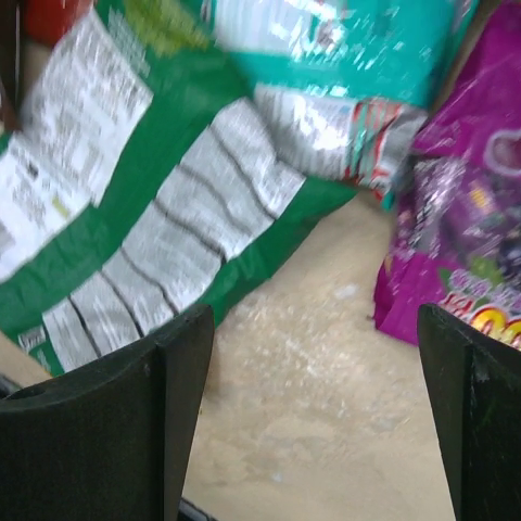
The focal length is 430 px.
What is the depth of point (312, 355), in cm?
29.1
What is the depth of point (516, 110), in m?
0.199
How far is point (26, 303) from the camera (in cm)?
28.3
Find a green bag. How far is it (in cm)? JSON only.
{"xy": [142, 200], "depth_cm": 25.1}
